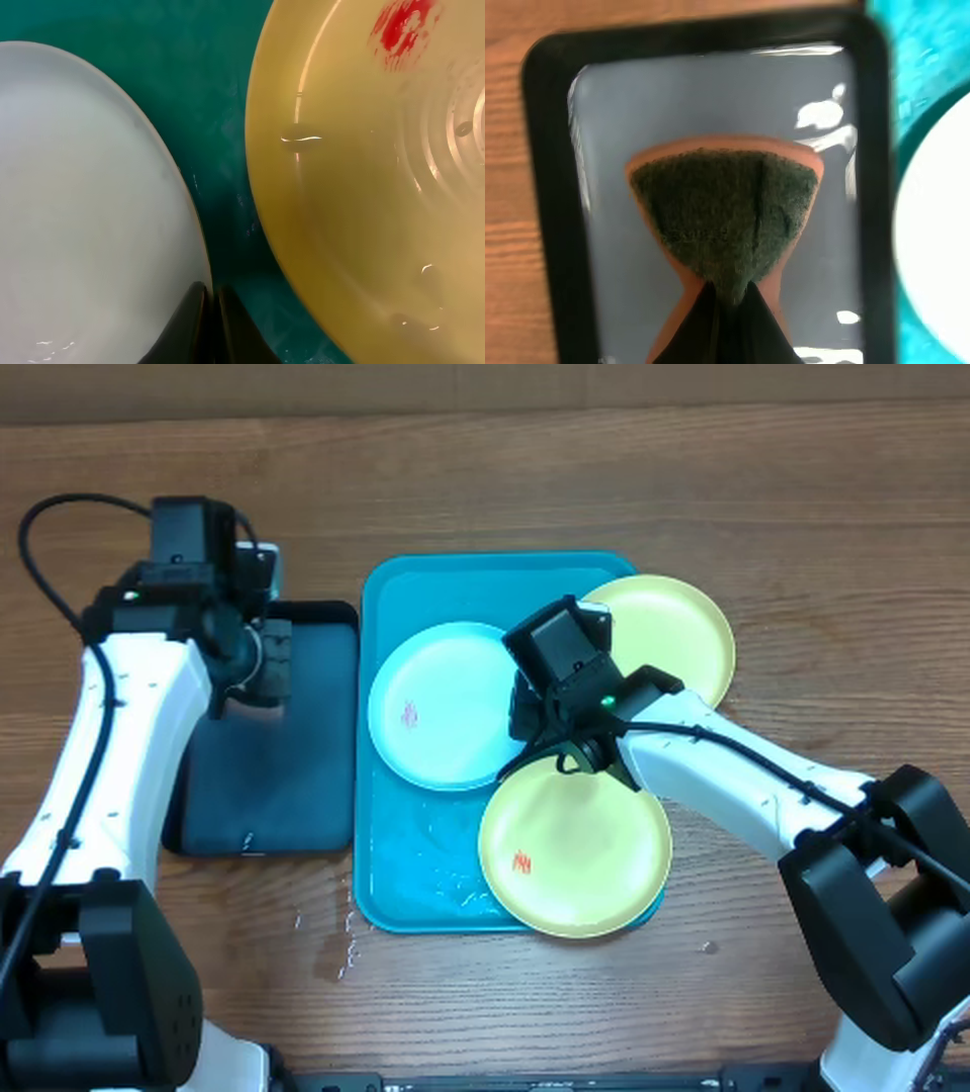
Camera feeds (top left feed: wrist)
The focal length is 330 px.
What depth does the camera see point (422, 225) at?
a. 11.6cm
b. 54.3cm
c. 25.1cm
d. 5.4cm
a. 11.6cm
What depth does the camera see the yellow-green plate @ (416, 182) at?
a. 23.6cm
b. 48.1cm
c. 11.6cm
c. 11.6cm
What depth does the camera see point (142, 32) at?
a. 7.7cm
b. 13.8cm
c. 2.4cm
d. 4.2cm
b. 13.8cm
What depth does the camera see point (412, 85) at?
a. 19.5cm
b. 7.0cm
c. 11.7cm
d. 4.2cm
c. 11.7cm
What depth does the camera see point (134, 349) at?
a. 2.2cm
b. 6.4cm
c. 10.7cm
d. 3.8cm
c. 10.7cm
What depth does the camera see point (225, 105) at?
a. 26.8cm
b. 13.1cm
b. 13.1cm
